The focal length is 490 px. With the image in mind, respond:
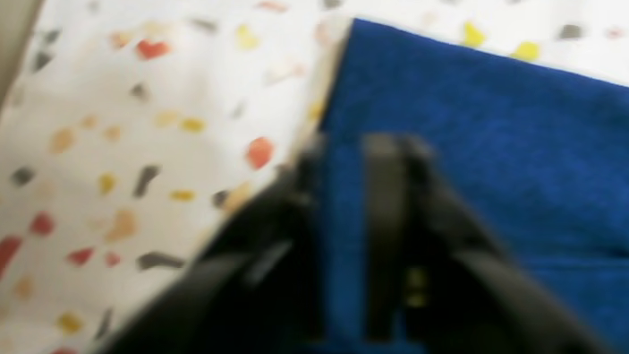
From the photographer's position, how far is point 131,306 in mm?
209

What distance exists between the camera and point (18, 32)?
0.770 ft

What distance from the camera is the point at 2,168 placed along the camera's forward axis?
0.690 ft

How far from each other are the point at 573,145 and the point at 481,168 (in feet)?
0.136

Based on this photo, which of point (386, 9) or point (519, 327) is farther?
point (386, 9)

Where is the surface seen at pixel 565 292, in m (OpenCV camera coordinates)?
(0.105, 0.048, 0.193)

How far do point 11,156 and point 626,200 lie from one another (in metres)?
0.258

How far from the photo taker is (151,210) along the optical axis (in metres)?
0.215

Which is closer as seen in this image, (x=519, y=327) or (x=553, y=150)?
(x=519, y=327)

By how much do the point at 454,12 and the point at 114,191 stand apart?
0.168m

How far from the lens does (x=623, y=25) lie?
0.207m

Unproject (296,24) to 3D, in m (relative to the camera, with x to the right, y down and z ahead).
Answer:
(-0.007, -0.068, 0.221)

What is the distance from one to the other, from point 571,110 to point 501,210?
54 millimetres

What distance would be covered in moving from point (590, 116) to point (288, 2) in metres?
0.142

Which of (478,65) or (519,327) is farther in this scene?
(478,65)

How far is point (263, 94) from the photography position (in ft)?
0.718

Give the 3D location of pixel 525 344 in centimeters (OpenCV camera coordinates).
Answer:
(2.7, 2.1, 5.8)

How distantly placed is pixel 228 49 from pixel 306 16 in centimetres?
3.8

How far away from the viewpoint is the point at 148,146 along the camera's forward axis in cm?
21.9

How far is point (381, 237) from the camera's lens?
9.8cm

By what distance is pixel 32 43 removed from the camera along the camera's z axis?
0.715 ft
